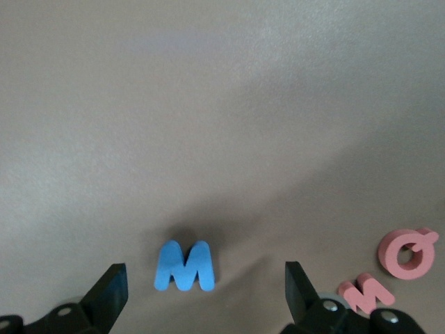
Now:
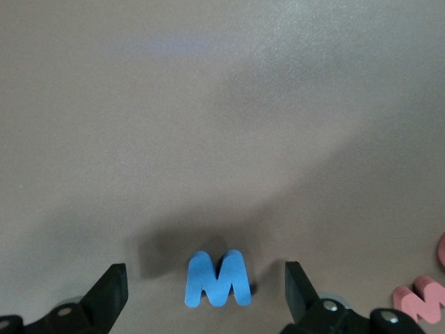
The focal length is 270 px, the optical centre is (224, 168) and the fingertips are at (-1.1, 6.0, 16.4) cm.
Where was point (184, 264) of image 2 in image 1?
[156, 251]
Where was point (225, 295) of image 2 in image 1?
[191, 281]
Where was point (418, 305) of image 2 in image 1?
[357, 297]
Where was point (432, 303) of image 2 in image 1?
[369, 296]
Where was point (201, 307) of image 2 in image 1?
[169, 291]
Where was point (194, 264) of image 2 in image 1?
[165, 251]
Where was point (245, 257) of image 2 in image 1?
[211, 248]
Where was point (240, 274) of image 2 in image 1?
[206, 263]
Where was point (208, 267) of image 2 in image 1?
[177, 255]
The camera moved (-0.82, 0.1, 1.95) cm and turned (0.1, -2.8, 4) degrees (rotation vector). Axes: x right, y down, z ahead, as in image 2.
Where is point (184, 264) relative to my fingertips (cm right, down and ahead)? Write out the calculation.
Same point in image 1: (156, 251)
Lens distortion: small
Corrected for the turn = (156, 251) rotated by (-0.1, 2.8, -4) degrees = (176, 255)
Parallax in y = 255 - 264 = -9 px, too small to triangulate
Estimated depth ~ 16.0 cm
Right of the camera = (x - centre x) * depth / focal length = (184 - 224) * 16.0 / 270 = -2.4 cm
Down from the camera = (y - centre y) * depth / focal length = (264 - 168) * 16.0 / 270 = 5.7 cm
From the fingertips = (right, down, depth) - fingertips = (-2.4, 5.7, 16.0) - (-1.1, 6.0, 16.4) = (-1.3, -0.3, -0.4) cm
If I closed now, would that point be between the fingertips? yes
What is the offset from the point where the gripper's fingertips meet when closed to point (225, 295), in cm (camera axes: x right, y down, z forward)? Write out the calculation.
Same point in image 1: (191, 281)
Lens distortion: small
Corrected for the turn = (191, 281) rotated by (-0.1, 2.8, -4) degrees = (212, 283)
Parallax in x = 212 - 225 = -13 px
Pixels from centre = 212 - 224 = -12 px
Depth = (focal length * move right - pixels from centre * move ahead) / parallax = (270 * (-0.82) - (-12) * 1.95) / (-13) = (-221.4 - (-23.4)) / (-13) = -198 / (-13) = 15.2 cm
Right of the camera = (x - centre x) * depth / focal length = (225 - 224) * 15.2 / 270 = 0.1 cm
Down from the camera = (y - centre y) * depth / focal length = (295 - 168) * 15.2 / 270 = 7.1 cm
From the fingertips = (right, down, depth) - fingertips = (0.1, 7.1, 15.2) - (-1.1, 6.0, 16.4) = (1.2, 1.1, -1.2) cm
If I closed now, would that point be between the fingertips? maybe
